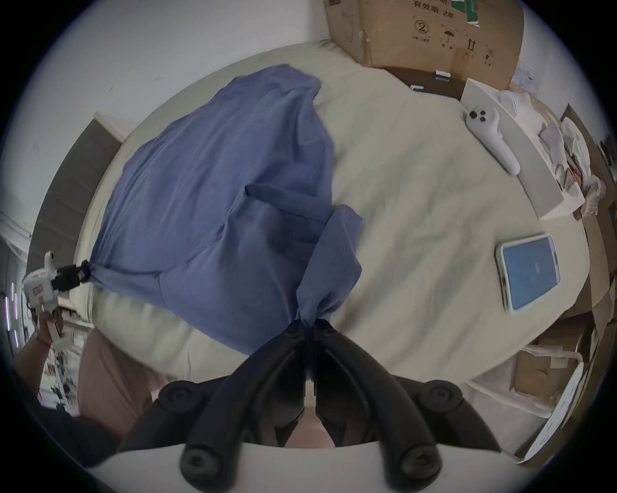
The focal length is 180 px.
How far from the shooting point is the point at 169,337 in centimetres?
16.2

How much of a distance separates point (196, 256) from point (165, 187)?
0.543 ft

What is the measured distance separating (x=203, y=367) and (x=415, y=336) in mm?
209

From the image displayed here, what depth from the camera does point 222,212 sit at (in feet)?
0.632

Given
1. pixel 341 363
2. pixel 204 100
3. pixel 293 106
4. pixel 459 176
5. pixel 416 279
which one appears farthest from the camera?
pixel 204 100

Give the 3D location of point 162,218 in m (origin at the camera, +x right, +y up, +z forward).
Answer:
(-0.218, 0.043, 0.213)

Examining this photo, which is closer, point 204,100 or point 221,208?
point 221,208

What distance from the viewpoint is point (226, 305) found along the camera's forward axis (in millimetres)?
154

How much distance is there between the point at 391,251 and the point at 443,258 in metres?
0.052

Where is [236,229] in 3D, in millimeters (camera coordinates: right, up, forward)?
(-72, 17, 174)

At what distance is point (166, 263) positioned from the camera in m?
0.187

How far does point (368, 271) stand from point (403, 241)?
43mm

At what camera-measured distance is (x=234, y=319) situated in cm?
15.0

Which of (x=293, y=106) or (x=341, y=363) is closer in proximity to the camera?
(x=341, y=363)

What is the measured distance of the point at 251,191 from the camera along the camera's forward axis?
0.612 feet

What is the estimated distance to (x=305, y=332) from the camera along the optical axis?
0.305 ft

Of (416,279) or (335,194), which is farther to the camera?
(335,194)

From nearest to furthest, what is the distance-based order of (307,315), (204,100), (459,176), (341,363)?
1. (341,363)
2. (307,315)
3. (459,176)
4. (204,100)

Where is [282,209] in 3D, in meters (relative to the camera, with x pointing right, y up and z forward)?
(-0.025, 0.037, 0.175)

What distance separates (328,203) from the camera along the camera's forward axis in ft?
0.561

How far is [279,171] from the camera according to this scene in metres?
0.194

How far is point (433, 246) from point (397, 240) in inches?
1.45

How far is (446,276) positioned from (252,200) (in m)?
0.204
